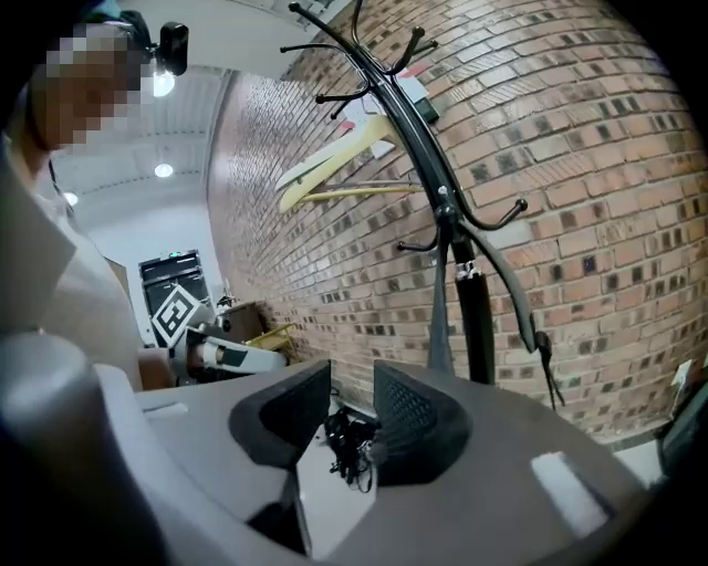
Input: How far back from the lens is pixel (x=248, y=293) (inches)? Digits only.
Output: 85
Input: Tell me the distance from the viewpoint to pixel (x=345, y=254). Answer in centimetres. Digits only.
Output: 72
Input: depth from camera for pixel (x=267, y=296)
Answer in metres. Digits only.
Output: 1.58
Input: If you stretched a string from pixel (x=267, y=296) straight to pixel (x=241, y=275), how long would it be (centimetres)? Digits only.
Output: 101
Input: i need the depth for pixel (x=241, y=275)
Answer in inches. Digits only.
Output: 86
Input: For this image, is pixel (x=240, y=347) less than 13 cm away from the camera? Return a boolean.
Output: false
